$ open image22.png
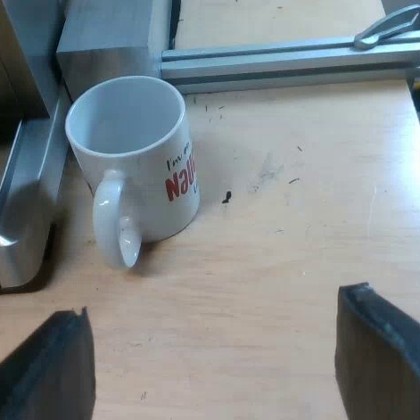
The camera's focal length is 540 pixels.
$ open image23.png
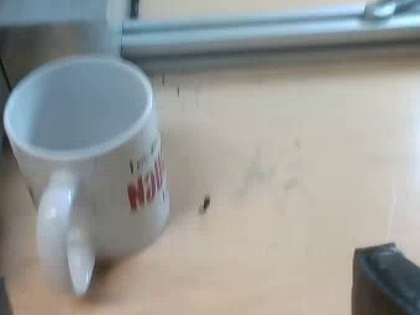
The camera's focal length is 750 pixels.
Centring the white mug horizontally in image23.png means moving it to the right.
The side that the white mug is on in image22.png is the left.
